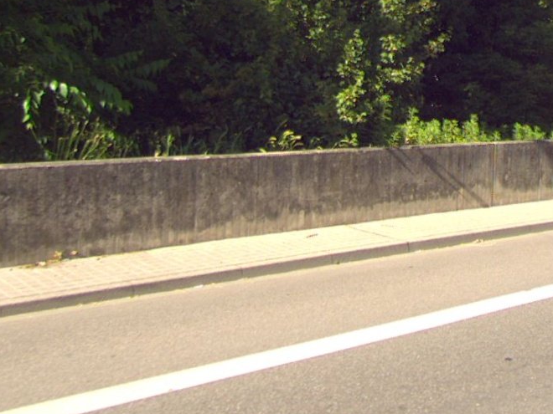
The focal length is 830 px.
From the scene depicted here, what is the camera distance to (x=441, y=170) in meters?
9.90

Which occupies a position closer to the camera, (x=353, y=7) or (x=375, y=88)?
(x=375, y=88)

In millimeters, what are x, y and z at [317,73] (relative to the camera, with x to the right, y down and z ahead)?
(491, -1534, 9833)

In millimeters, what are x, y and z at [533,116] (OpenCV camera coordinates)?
(4107, -1378, 13031)

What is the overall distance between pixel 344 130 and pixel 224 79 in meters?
1.58

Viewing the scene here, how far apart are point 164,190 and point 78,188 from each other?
84 cm

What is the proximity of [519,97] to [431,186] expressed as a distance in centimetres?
383

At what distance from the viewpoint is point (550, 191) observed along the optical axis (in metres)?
11.3

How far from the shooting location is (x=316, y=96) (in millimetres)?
9998

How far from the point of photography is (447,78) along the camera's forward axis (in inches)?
491

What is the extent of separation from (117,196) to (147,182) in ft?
0.95

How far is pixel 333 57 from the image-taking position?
1030 cm

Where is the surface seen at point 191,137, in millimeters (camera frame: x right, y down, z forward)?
(-878, -704, 8724)

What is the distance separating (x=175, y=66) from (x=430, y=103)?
182 inches

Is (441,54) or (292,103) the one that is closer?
(292,103)

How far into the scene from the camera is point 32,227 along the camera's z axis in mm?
7002

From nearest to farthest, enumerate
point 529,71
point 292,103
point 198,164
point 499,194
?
1. point 198,164
2. point 292,103
3. point 499,194
4. point 529,71

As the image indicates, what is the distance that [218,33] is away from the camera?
34.8ft

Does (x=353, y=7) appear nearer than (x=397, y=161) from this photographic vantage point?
No

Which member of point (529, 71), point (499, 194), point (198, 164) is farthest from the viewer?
point (529, 71)

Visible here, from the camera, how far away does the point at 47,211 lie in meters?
7.06

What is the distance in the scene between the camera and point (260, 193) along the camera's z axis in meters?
8.35

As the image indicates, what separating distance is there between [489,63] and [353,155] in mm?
4638
